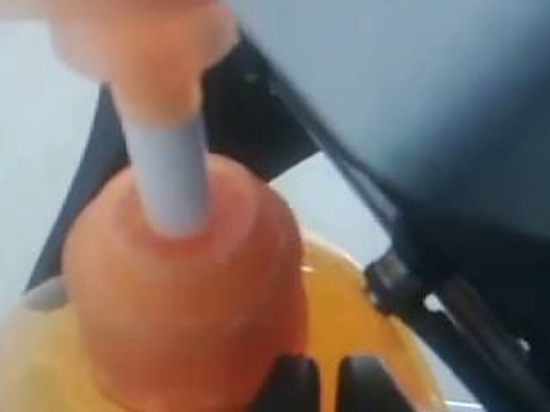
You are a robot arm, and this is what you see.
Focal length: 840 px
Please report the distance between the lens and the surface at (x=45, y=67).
0.618 meters
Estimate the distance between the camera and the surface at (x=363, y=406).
0.096 meters
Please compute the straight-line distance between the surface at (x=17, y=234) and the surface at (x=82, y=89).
0.146 meters
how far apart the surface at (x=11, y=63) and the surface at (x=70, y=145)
0.119 meters
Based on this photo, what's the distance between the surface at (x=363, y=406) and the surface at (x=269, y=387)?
0.013 meters
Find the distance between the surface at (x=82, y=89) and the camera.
0.594 meters
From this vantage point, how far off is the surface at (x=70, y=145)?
0.544 meters
